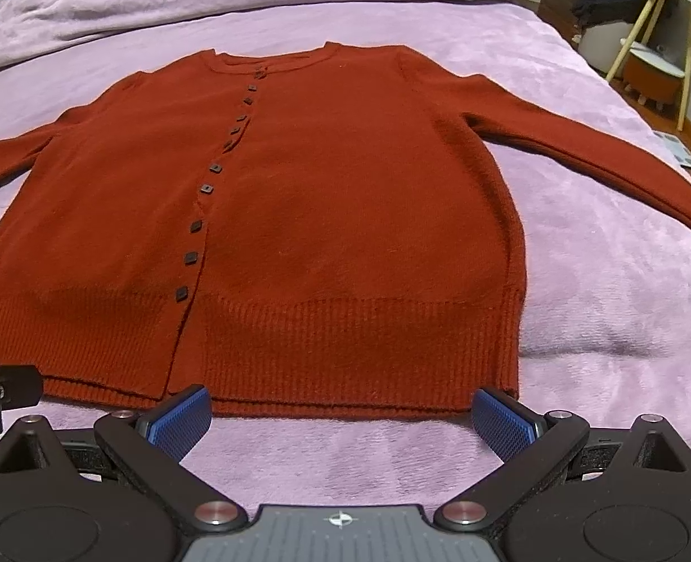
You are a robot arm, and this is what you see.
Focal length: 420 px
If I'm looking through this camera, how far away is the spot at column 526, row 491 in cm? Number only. 6.0
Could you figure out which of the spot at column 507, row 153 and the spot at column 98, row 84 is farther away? spot at column 98, row 84
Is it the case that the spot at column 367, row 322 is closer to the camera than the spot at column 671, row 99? yes
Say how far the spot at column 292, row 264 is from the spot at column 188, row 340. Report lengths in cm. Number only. 8.7
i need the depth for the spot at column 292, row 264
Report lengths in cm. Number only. 28.7
